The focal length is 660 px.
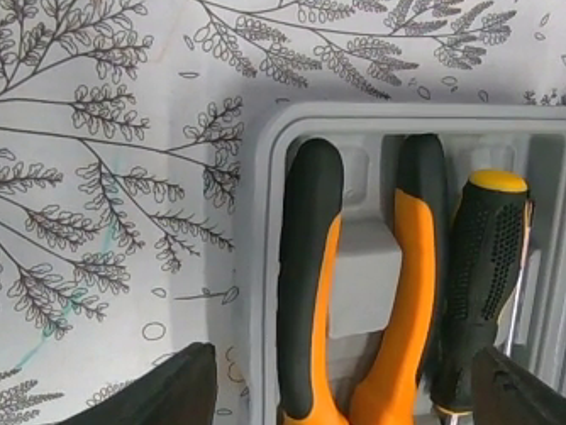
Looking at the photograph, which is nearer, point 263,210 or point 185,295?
point 263,210

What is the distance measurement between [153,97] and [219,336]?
0.07 m

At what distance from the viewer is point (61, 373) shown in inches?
7.22

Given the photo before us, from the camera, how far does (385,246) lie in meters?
0.20

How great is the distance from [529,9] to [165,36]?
123mm

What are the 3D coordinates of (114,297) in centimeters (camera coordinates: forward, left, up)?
(18.5, 4.6, -2.3)

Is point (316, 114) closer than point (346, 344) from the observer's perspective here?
Yes

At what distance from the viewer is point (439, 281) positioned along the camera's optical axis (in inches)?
7.84

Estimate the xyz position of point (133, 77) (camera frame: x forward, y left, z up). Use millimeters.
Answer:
(174, 37, 34)

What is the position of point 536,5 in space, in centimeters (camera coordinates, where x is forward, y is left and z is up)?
(22.0, -8.5, 7.0)

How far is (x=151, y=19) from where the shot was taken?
172 mm

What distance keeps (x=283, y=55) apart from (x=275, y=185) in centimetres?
4.1

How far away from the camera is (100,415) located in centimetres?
10.1

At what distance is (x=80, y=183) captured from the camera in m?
0.17

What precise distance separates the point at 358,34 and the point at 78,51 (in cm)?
7.7

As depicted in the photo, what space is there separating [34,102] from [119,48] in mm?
24

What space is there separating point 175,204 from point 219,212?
0.01 meters

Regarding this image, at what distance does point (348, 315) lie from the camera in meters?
0.20

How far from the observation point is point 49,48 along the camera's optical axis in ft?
0.54

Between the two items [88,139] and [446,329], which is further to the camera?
[446,329]

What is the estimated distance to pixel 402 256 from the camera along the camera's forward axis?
0.652ft
